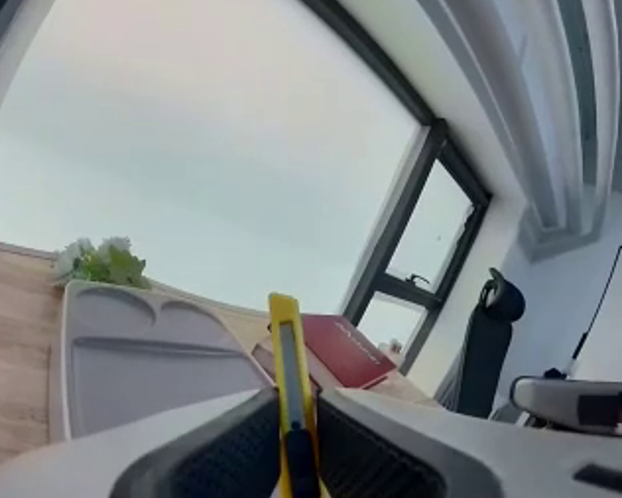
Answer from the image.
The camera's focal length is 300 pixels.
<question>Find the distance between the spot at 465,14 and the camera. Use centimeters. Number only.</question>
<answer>88.0</answer>
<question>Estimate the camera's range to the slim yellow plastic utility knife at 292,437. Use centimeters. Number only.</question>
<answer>10.5</answer>
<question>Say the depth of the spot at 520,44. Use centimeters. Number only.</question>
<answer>90.9</answer>
